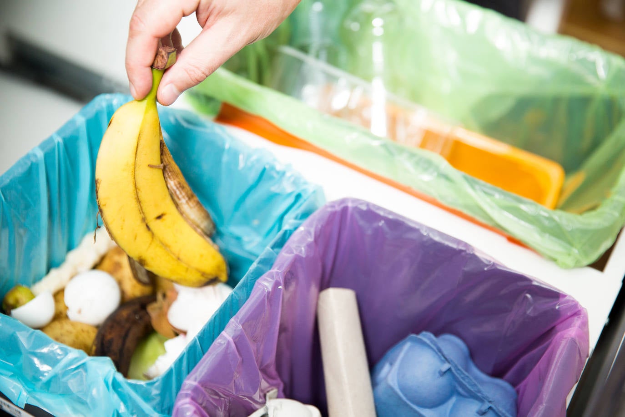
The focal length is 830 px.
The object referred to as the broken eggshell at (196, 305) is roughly 6.0cm long.
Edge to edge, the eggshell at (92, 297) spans 4.4cm.
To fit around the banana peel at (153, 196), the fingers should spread 7.3cm.
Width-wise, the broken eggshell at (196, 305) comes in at 3.9cm.
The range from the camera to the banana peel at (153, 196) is 66.6cm.
